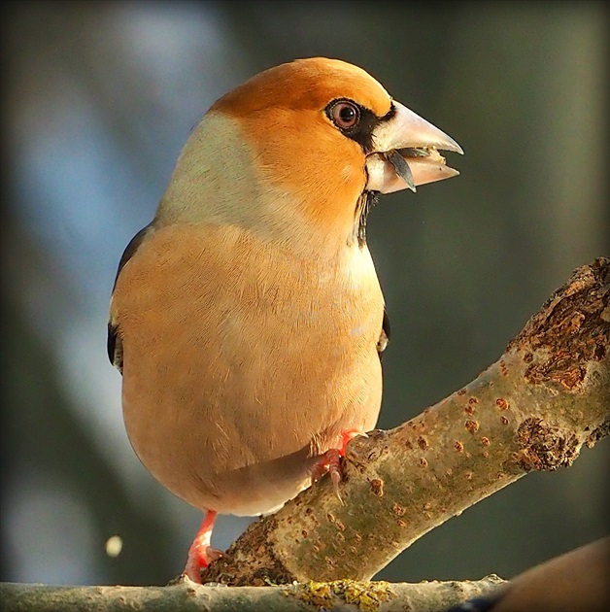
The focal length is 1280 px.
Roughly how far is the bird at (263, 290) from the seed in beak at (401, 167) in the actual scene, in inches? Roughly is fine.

About 2 in

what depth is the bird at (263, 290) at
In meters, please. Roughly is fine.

About 0.32 m

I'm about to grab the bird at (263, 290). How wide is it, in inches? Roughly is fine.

About 3 in

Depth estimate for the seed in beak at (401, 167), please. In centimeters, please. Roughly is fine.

About 34 cm

